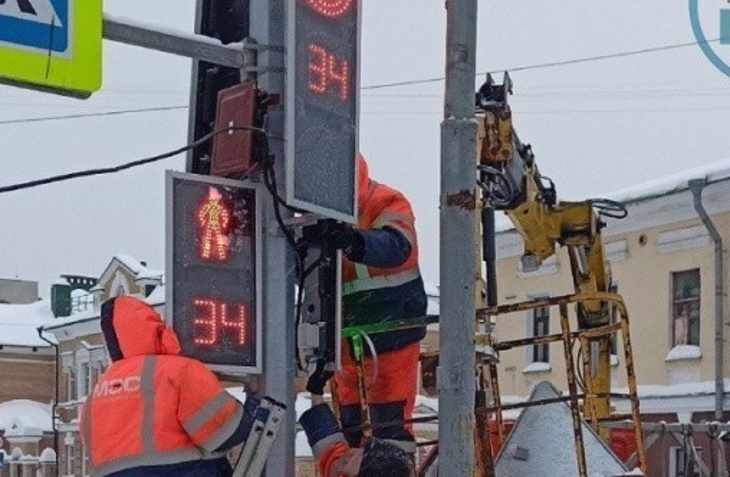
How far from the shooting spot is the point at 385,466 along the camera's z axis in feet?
18.3

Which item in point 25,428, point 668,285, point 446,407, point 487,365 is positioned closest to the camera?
point 446,407

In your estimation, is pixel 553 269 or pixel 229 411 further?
pixel 553 269

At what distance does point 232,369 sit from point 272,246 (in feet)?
1.81

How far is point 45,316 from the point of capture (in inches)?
2568

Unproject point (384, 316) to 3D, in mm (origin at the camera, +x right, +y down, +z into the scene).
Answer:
(90, 365, 6801)

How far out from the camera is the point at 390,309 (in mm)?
6790

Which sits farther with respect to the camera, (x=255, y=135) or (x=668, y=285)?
(x=668, y=285)

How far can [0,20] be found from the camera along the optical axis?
5288 mm

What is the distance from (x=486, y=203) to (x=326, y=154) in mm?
2290

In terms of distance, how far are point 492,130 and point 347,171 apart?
2432 mm

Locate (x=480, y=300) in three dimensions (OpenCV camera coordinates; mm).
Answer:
(597, 323, 7565)

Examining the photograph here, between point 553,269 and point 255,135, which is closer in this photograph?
point 255,135

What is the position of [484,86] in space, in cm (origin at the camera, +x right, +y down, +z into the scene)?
(69, -87, 843)

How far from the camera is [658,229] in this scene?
27.7 metres

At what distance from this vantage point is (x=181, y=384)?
17.7ft

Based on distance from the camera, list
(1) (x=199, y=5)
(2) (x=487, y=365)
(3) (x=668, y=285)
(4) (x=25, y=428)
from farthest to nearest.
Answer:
(4) (x=25, y=428) → (3) (x=668, y=285) → (2) (x=487, y=365) → (1) (x=199, y=5)

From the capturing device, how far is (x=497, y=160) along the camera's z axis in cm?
852

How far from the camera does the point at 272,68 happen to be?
239 inches

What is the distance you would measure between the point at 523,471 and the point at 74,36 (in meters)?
3.20

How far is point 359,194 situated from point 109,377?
5.31 ft

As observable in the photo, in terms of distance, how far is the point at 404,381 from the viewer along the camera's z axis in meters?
6.94

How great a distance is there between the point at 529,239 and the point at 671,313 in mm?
18730
